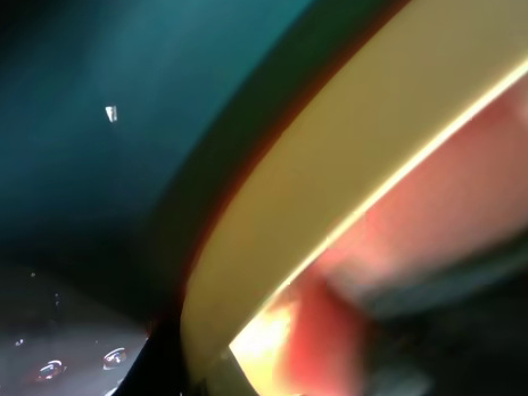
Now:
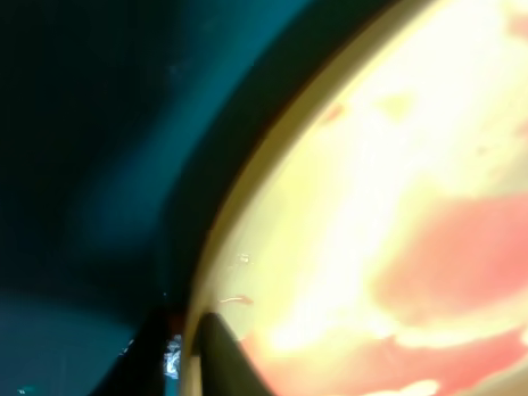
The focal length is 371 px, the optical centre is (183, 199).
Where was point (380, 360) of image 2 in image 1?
[353, 257]
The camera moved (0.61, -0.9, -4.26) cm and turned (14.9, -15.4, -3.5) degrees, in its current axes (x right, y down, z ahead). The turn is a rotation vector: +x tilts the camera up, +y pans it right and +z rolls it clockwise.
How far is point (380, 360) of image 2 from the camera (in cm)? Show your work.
In image 1: (353, 257)
Lens distortion: small
With the camera's turn undone = (353, 257) rotated by (-14.9, 15.4, 3.5) degrees = (512, 404)
Parallax in x = 512 - 380 = 132 px
Pixels from centre = 512 - 183 = 329 px
Depth = (focal length * move right - pixels from centre * move ahead) / parallax = (371 * 0.61 - 329 * (-4.26)) / 132 = (226.31 - (-1401.54)) / 132 = 1627.85 / 132 = 12.3 cm
